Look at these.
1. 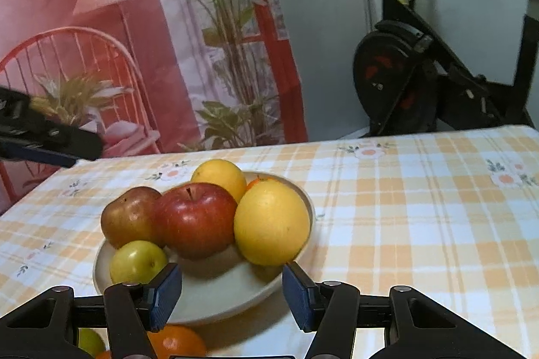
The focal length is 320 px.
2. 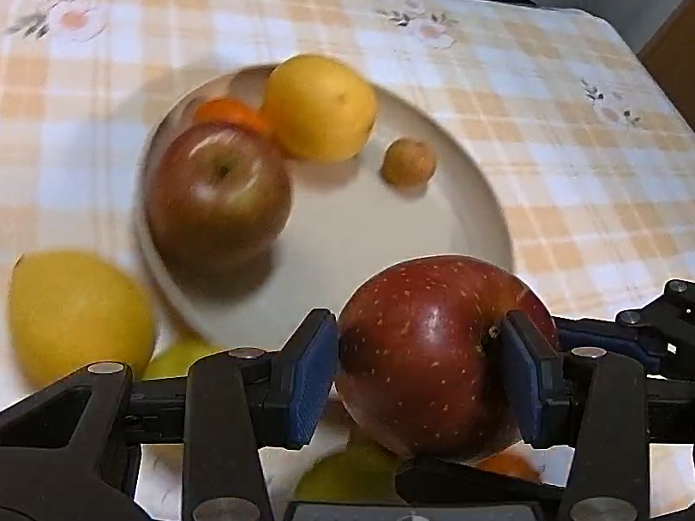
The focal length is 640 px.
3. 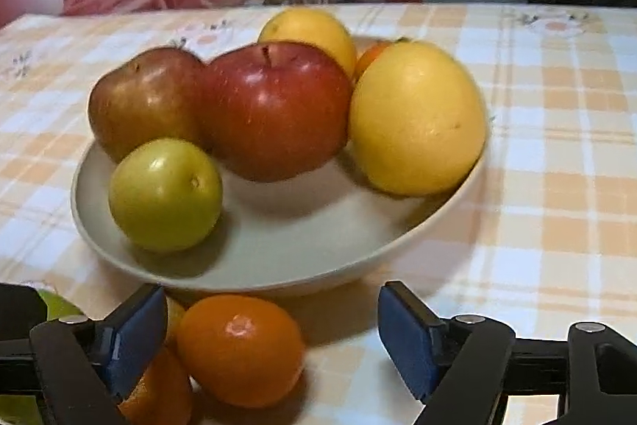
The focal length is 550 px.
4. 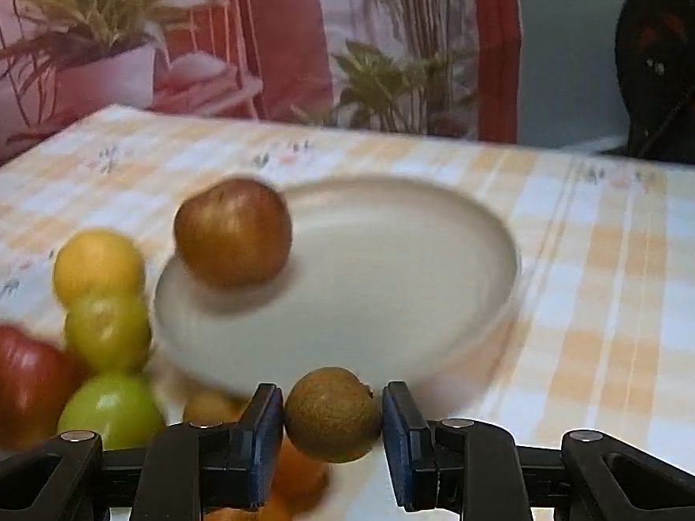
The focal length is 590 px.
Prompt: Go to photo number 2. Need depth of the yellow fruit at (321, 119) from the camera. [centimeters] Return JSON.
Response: {"value_cm": 31.4}

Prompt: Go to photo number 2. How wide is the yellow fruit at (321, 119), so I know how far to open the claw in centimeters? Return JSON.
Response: {"value_cm": 6.0}

